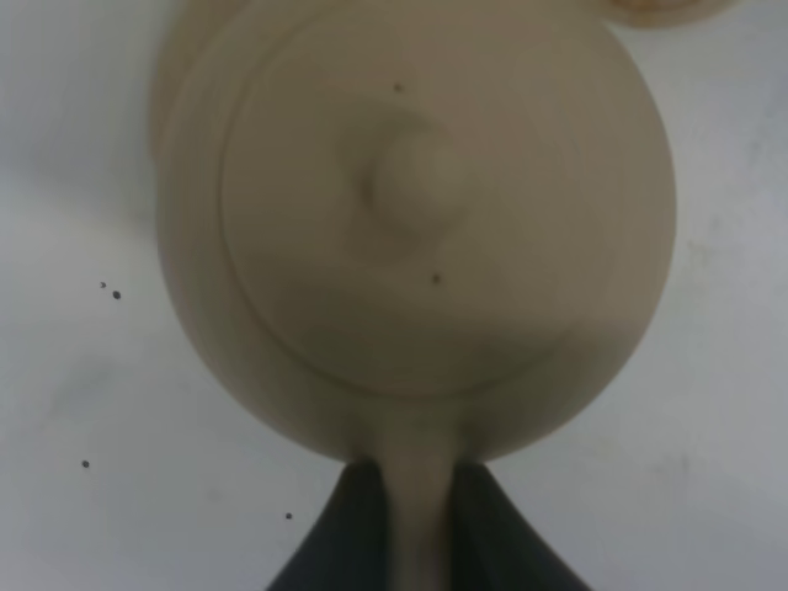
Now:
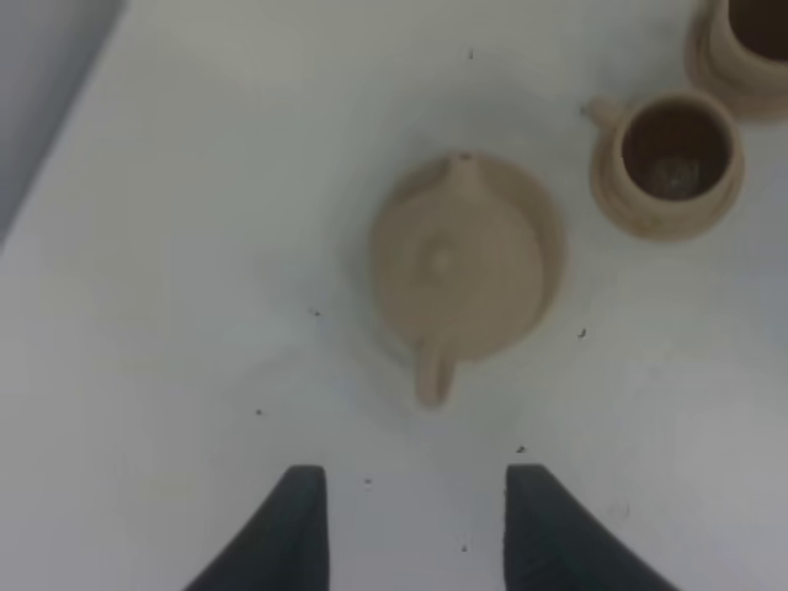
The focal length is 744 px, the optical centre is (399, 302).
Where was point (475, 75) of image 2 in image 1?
out of view
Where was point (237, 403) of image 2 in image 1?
[83, 472]
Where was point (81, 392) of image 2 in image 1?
out of view
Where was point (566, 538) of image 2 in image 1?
on the gripper
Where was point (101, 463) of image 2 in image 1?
out of view
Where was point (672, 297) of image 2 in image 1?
[695, 168]
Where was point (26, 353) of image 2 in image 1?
out of view
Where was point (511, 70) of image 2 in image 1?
out of view
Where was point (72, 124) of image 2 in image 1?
out of view
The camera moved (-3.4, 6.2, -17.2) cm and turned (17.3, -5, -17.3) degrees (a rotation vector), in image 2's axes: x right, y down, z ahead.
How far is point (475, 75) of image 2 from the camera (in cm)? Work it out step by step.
Match in image 1: out of view, so can't triangulate
Depth by eye ≈ 41.6 cm
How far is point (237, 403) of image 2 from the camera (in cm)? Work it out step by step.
Match in image 1: (83, 472)
Lens distortion: small
Corrected for the turn = (83, 472) rotated by (-17.3, 5, 17.3) degrees = (56, 614)
Disparity in y = 614 − 403 = 211 px
Pixels from centre = 614 − 302 = 312 px
Depth = (focal length × move down − pixels from centre × move ahead) / disparity = (744 × 6.2 − 312 × (-17.2)) / 211 = (4612.8 − (-5366.4)) / 211 = 9979.2 / 211 = 47.3 cm
